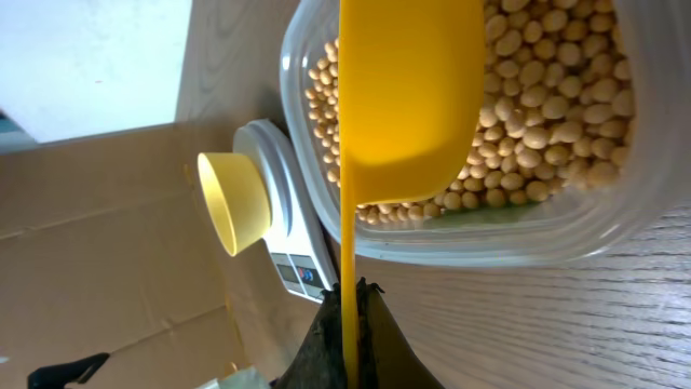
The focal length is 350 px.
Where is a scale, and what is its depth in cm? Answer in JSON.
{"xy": [294, 238], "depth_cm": 38.5}
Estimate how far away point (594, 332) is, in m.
0.157
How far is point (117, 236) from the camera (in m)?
1.006
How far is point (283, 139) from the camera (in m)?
0.367
